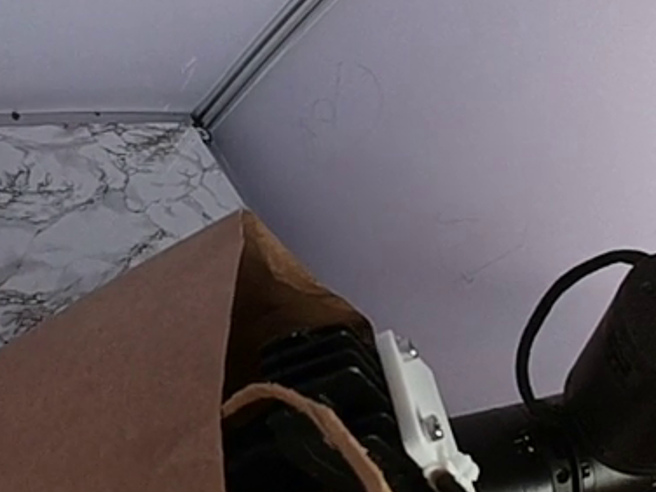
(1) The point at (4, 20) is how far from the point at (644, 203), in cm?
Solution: Roughly 75.2 cm.
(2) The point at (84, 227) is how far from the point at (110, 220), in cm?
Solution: Roughly 4.1 cm.
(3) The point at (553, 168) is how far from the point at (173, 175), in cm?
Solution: Roughly 49.3 cm.
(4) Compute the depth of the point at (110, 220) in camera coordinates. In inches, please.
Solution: I'd say 25.2 in.
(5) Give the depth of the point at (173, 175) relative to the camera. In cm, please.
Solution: Estimated at 76.8 cm.
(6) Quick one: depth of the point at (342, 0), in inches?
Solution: Maybe 31.6 in.
